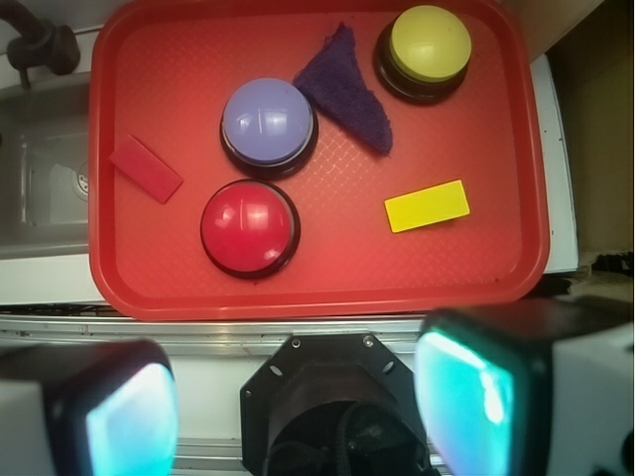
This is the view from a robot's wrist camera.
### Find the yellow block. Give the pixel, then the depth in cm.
(427,205), 28.6 centimetres

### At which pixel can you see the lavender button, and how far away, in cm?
(267,120), 25.9 centimetres

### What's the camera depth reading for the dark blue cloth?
28.7 centimetres

